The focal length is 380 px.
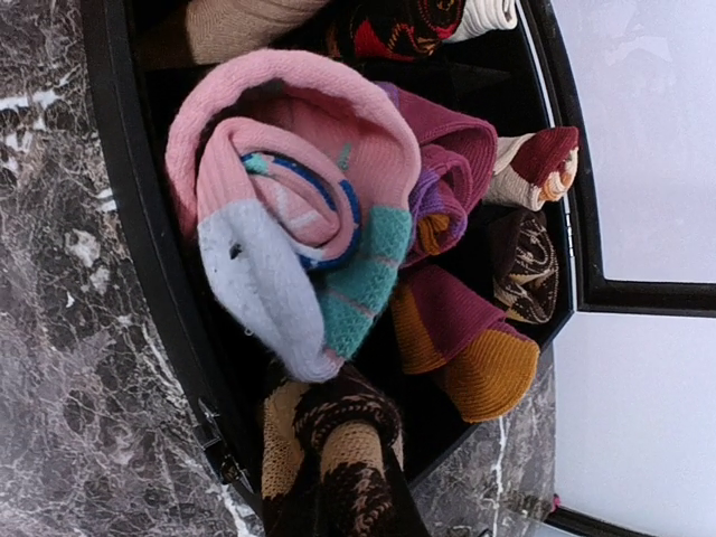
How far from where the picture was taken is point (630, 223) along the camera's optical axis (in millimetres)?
218

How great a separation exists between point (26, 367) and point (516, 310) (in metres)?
0.25

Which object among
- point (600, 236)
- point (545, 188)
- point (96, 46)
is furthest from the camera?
point (600, 236)

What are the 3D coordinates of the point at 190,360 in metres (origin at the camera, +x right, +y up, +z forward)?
(-0.043, -0.025, 0.097)

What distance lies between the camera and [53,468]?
11.7 centimetres

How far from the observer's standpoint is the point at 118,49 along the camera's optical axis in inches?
2.82

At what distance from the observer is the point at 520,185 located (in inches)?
7.26

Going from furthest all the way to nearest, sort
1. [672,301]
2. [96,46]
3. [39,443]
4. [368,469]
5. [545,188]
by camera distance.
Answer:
1. [672,301]
2. [545,188]
3. [39,443]
4. [96,46]
5. [368,469]

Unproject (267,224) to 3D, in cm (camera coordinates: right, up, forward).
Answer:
(-1.8, 1.0, 8.5)

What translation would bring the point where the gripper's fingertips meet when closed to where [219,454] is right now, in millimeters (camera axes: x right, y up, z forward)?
(-36, 0, 2)

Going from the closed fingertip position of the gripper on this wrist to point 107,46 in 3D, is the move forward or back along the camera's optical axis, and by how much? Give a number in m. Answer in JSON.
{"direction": "back", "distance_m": 0.022}

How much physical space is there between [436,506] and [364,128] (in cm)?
31.2

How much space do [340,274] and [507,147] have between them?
5.95 inches

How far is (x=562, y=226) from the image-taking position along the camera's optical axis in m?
0.23

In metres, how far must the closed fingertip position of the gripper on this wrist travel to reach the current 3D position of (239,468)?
0.03

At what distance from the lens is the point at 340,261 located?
10.0 centimetres

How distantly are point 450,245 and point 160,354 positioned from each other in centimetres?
13.0

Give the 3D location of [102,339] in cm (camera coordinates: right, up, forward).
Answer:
(-10.2, -2.9, 13.6)

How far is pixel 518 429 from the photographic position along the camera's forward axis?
0.37m

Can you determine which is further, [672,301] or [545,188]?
[672,301]

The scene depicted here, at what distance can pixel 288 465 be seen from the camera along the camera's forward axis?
0.08 meters

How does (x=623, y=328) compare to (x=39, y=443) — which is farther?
(x=623, y=328)

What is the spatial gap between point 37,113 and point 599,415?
613mm

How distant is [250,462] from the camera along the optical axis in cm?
9.7

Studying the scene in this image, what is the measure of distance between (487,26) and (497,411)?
211mm

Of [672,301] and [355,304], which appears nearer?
[355,304]

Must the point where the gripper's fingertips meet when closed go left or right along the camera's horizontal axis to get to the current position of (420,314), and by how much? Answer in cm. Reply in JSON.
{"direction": "right", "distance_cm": 3.3}
